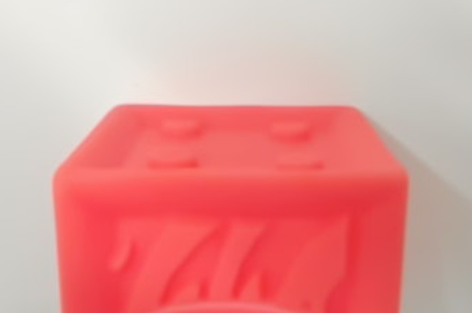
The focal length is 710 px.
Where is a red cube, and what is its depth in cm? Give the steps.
Position in the image: (231, 236)
Edge pixels: (60, 288), (399, 288)
Size in the image = 399 - 60 = 339 px
Real size ≈ 5.3 cm
Distance = focal length · real size / size in the image = 710 · 5.3 / 339 = 11.1 cm
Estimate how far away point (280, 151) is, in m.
0.121
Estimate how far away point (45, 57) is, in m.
0.154
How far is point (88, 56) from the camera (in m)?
0.154
